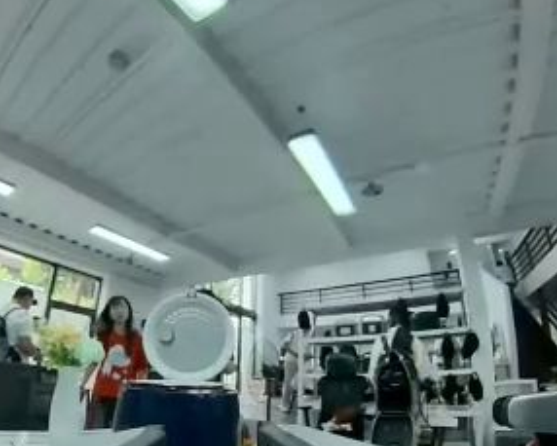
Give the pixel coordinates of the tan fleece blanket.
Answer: Not in view
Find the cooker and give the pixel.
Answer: (180, 431)
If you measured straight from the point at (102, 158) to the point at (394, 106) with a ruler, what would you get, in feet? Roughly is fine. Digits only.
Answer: 8
